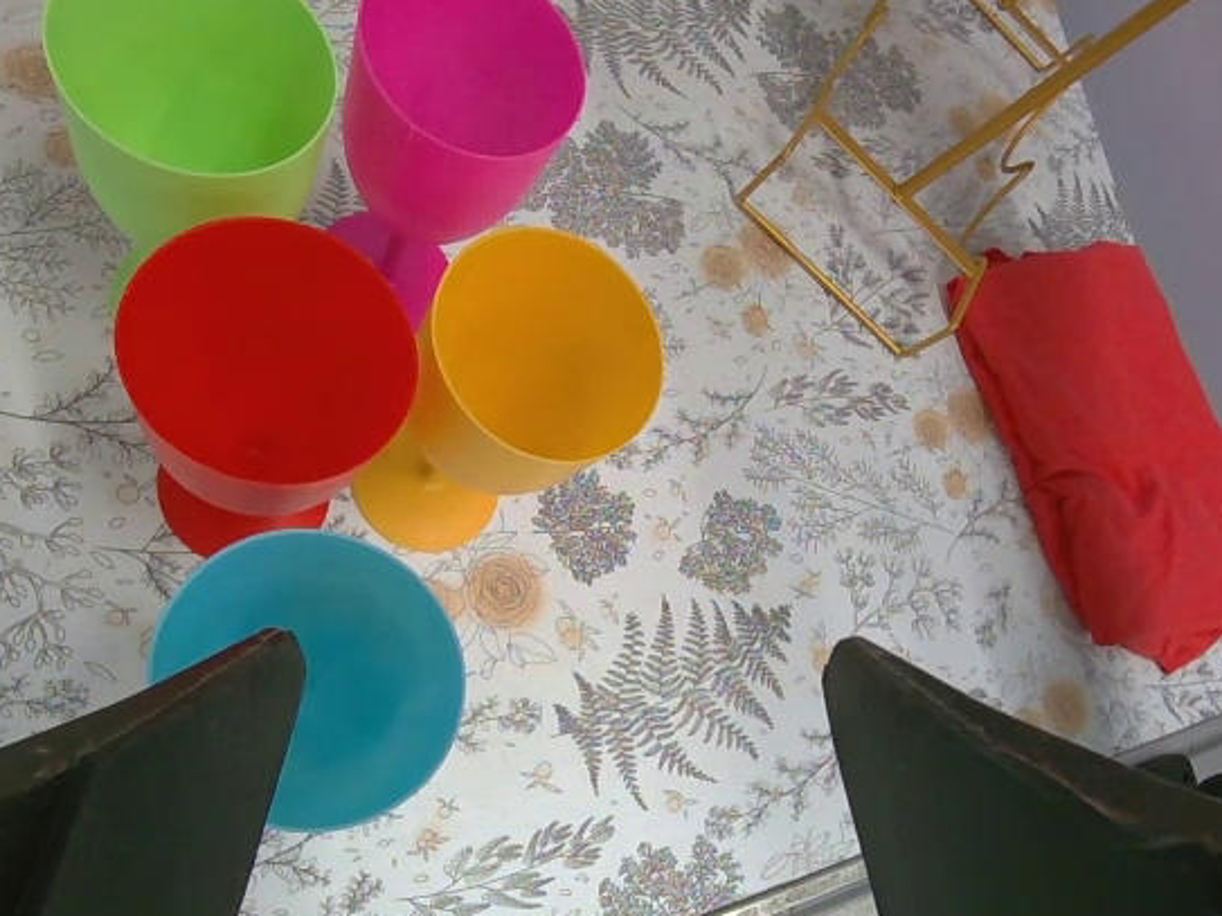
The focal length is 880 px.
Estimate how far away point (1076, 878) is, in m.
0.077
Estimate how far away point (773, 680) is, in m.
0.488
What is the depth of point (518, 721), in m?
0.427
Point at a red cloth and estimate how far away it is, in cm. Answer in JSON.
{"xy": [1126, 462], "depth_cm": 60.1}
